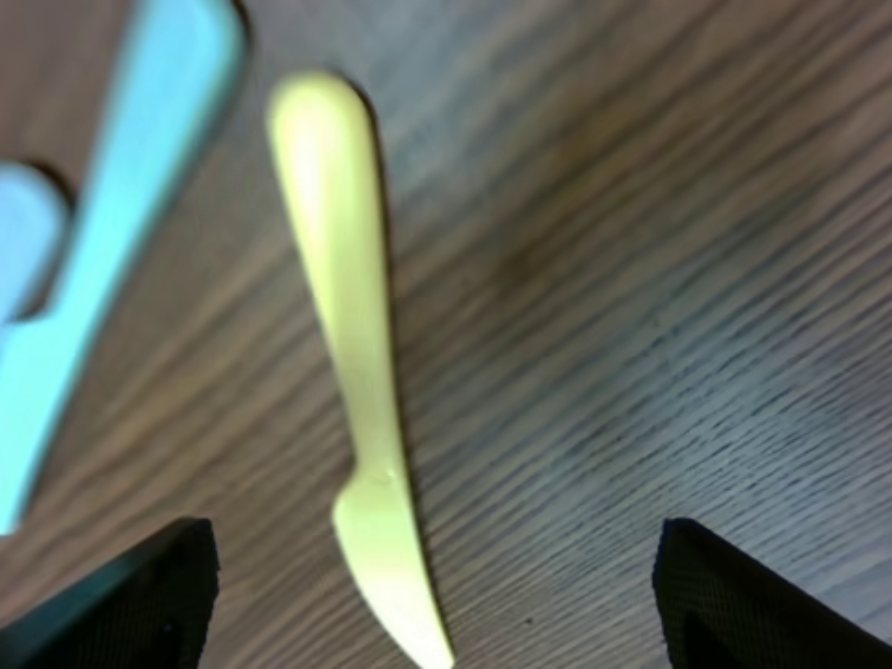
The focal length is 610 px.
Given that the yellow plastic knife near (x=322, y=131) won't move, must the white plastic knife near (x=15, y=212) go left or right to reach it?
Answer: Right.
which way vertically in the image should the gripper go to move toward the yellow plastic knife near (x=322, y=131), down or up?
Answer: Up.
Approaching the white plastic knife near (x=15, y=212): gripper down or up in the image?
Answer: Up.
